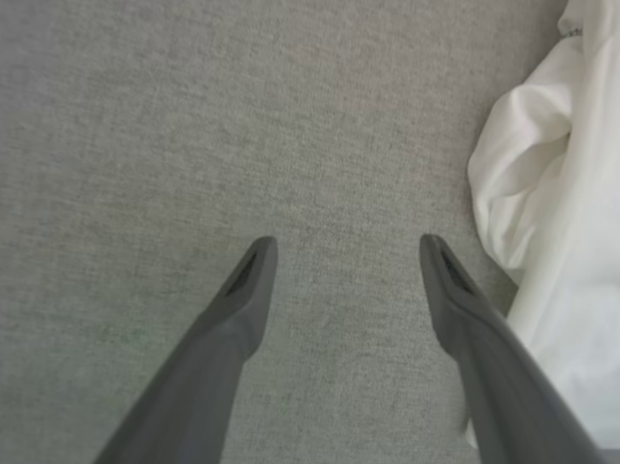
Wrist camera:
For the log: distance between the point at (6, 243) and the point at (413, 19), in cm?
About 17.2 cm
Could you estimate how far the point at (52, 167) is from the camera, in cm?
About 11.9 cm
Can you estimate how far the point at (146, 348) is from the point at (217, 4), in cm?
About 12.5 cm
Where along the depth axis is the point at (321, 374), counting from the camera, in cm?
About 14.8 cm
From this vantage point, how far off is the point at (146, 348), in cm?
About 13.1 cm
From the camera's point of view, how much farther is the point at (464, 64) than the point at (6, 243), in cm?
About 3.5 cm
